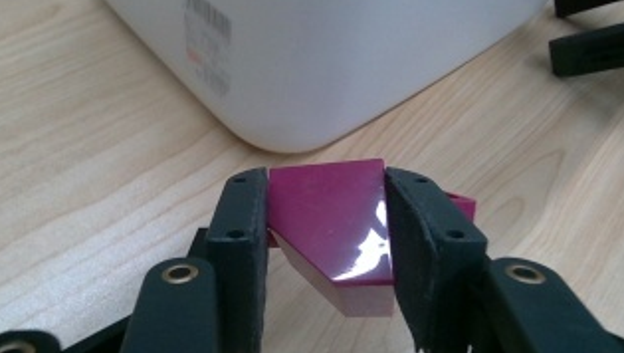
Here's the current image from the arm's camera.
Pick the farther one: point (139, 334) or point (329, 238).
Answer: point (329, 238)
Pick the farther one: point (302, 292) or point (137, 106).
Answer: point (137, 106)
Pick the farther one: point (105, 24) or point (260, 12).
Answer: point (105, 24)
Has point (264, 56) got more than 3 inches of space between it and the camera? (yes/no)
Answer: yes
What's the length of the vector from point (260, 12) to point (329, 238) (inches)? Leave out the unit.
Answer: 2.7
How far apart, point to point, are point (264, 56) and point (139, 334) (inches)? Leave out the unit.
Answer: 3.9
